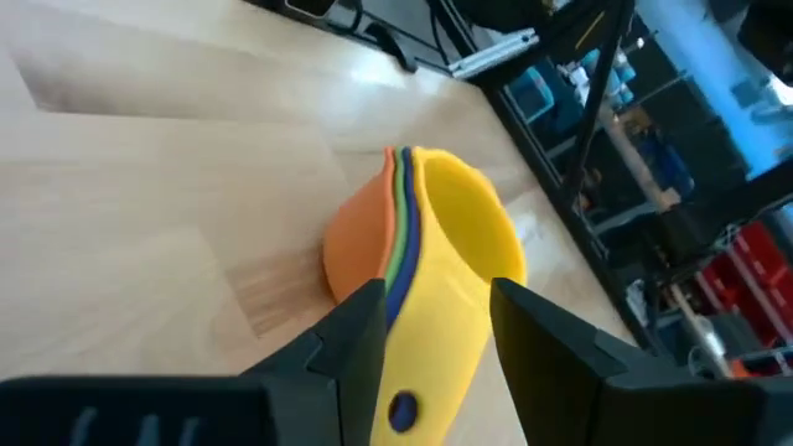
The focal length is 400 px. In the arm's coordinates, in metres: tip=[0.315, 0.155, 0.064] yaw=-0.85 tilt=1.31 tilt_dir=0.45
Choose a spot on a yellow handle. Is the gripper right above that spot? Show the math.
Yellow handle: at (436, 305)
Where the gripper would land: (411, 308)
Offset right in the picture ≈ 0.010 m
Offset up in the picture ≈ 0.005 m
Picture right, in the arm's axes = (cos(yaw), sin(yaw)) = (cos(-0.85), sin(-0.85)) = (0.660, -0.751)
Picture up, in the arm's axes = (-sin(yaw), cos(yaw)) = (0.751, 0.660)
Move = offset right × picture right + offset up × picture up = 0.010 × (0.660, -0.751) + 0.005 × (0.751, 0.660) = (0.010, -0.004) m
Target = tip + move = (0.315, 0.155) + (0.010, -0.004) = (0.325, 0.151) m
Distance to move = √(0.010² + (-0.004)²) = 0.011 m
Lined up (within 0.02 m)? 0.011 < 0.02, so yes
